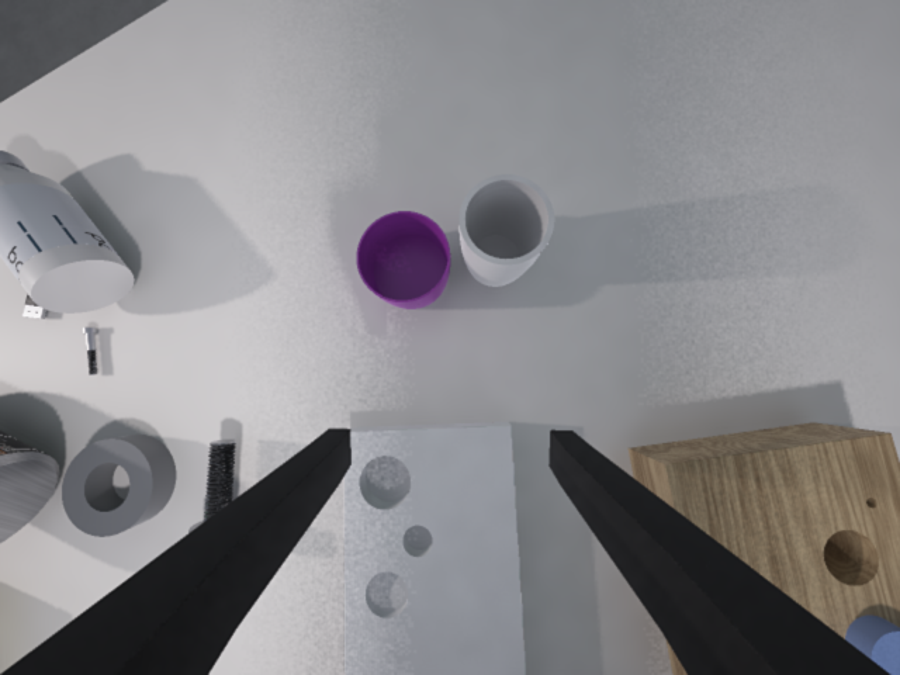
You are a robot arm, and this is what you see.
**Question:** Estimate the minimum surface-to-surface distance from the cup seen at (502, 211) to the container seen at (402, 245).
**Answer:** 0.7 cm

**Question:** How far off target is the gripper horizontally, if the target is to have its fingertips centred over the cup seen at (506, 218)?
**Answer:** 12.2 cm

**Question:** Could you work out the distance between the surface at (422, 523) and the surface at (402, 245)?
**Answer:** 19.3 cm

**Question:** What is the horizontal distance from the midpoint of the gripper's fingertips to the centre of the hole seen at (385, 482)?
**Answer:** 6.0 cm

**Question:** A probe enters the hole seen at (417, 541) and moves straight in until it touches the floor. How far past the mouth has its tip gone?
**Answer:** 0.9 cm

